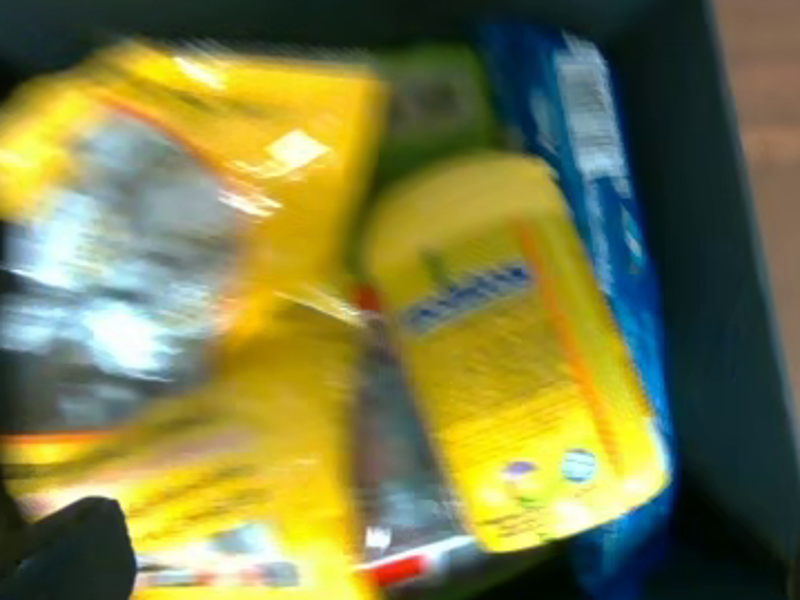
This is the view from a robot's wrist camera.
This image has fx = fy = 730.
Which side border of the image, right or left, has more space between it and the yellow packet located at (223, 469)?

right

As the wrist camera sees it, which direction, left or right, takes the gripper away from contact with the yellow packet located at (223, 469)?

right

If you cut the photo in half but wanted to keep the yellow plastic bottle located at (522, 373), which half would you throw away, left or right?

left

